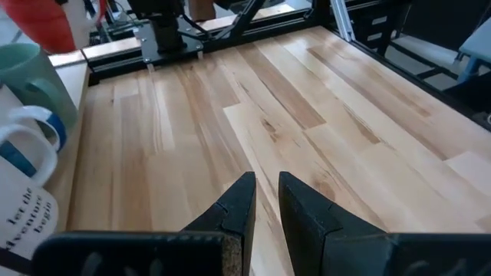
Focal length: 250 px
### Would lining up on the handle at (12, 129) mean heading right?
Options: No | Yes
No

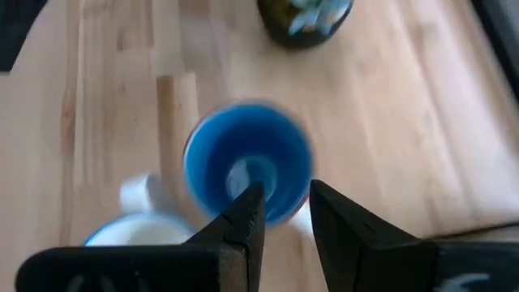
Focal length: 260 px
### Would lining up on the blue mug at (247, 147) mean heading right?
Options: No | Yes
No

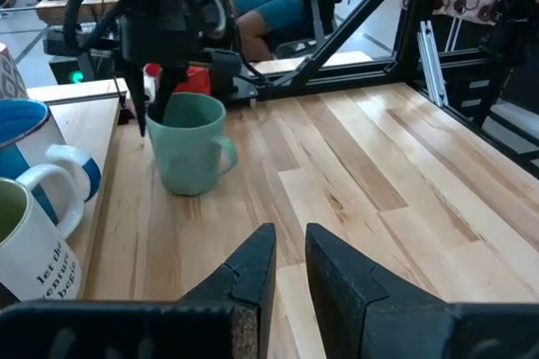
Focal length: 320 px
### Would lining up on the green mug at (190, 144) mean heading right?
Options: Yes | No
No

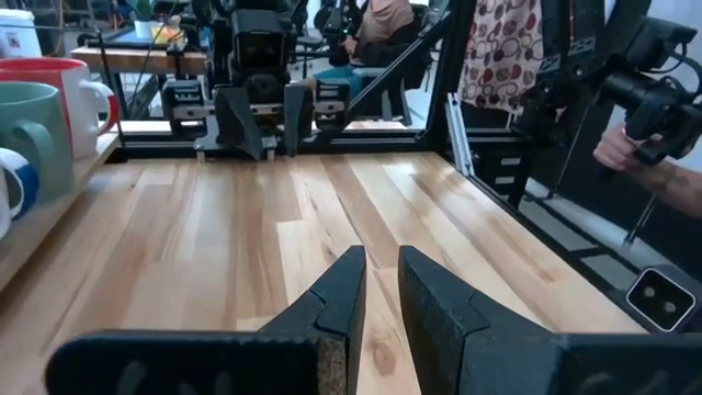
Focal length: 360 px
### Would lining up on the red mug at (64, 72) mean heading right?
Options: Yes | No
No

